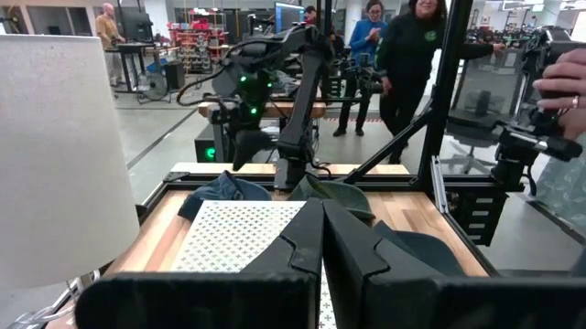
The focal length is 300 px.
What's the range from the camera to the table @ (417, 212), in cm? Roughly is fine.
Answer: 75 cm
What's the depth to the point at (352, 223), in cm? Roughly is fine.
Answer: 8 cm
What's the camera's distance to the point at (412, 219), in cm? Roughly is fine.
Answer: 72 cm
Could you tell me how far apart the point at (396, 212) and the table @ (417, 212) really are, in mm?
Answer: 54 mm
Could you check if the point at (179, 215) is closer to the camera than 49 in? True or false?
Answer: True
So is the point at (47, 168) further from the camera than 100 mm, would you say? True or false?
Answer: True
